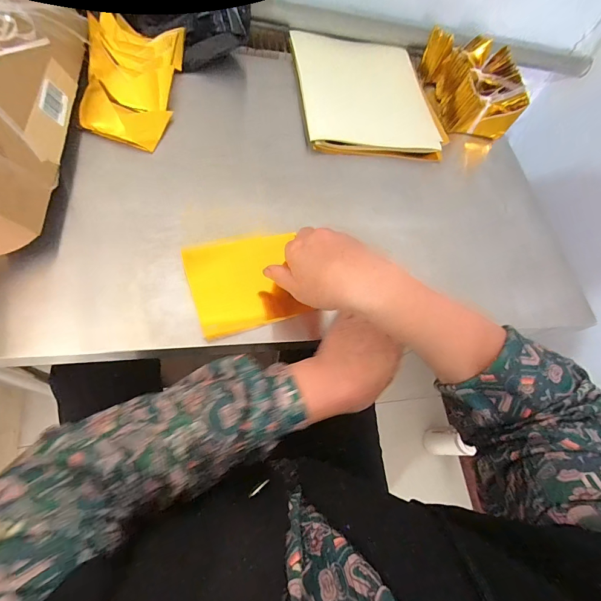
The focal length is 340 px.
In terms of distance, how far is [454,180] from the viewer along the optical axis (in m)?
0.540

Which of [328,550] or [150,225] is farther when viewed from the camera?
[150,225]

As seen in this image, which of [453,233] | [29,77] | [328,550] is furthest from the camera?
[453,233]

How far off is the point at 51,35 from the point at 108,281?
30.3 centimetres

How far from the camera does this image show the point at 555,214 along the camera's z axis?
72.3 cm

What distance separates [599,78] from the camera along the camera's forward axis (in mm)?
656

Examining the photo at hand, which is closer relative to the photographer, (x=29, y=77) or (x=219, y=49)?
(x=29, y=77)

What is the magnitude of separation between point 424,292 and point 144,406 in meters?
0.241

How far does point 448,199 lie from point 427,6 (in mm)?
388

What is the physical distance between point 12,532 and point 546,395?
35.4cm

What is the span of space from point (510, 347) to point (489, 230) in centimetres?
27.6

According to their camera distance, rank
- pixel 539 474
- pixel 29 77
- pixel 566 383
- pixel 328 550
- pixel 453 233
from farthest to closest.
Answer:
pixel 453 233 → pixel 29 77 → pixel 566 383 → pixel 539 474 → pixel 328 550

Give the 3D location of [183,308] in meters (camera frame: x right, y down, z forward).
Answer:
(-0.126, 0.009, 0.365)

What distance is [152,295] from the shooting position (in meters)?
0.367

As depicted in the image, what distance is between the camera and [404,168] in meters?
0.521

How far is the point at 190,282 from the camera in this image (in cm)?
37.7

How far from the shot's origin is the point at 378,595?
18.5 cm

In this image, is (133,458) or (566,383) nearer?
(133,458)

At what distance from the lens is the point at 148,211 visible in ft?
1.324

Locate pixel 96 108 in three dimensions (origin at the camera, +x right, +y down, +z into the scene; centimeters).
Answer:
(-26.4, -24.9, 43.8)

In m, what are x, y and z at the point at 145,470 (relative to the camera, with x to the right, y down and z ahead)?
(-0.106, 0.115, 0.230)

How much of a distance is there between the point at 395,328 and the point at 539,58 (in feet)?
2.787

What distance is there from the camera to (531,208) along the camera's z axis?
53.1 centimetres
